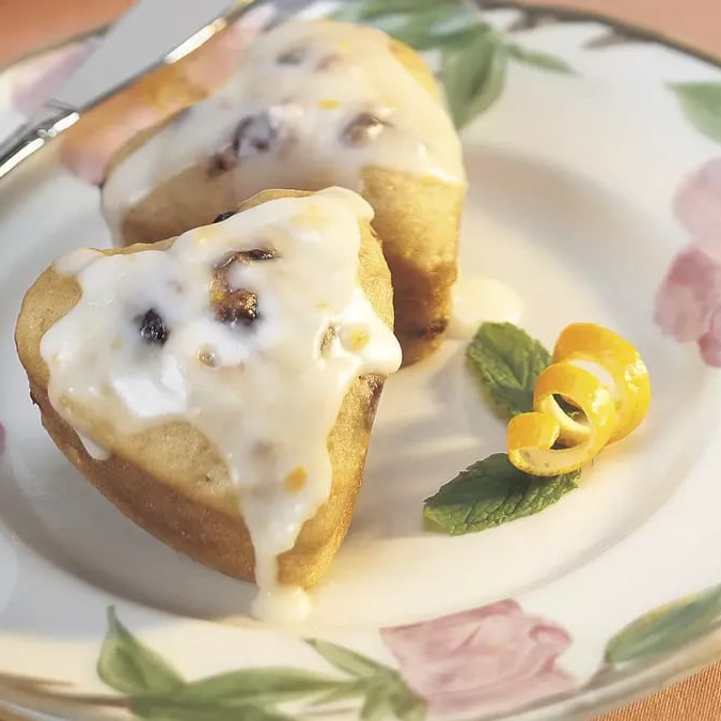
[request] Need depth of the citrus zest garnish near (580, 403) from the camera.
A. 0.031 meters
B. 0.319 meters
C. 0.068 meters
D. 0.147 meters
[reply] B. 0.319 meters
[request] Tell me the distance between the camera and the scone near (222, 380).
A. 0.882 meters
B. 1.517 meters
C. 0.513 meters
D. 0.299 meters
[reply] D. 0.299 meters
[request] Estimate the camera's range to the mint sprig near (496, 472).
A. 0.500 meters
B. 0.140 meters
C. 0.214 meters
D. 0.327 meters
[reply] D. 0.327 meters
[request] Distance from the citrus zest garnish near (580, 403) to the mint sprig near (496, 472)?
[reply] 0.021 meters.
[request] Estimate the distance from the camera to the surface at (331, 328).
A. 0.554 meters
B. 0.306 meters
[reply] B. 0.306 meters
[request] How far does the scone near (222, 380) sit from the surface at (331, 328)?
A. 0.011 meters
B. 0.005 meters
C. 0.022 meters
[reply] C. 0.022 meters
